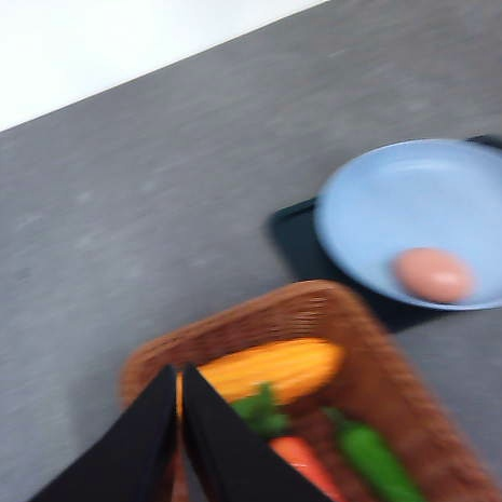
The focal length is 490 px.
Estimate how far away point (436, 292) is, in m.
0.416
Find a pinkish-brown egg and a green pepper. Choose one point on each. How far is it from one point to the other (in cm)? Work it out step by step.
Pinkish-brown egg: at (434, 274), depth ≈ 41.8 cm
Green pepper: at (362, 445), depth ≈ 33.8 cm
Difference in the image plane ≈ 14.6 cm
Depth difference = 41.8 - 33.8 = 8.0 cm
Total distance = sqrt(difference in the image plane^2 + depth difference^2) = sqrt(14.6^2 + 8.0^2) = 16.6 cm
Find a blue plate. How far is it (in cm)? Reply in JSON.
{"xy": [444, 194], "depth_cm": 50.6}
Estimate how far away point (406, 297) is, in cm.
42.8
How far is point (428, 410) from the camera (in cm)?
32.8
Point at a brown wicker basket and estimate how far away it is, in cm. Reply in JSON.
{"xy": [377, 388], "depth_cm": 36.5}
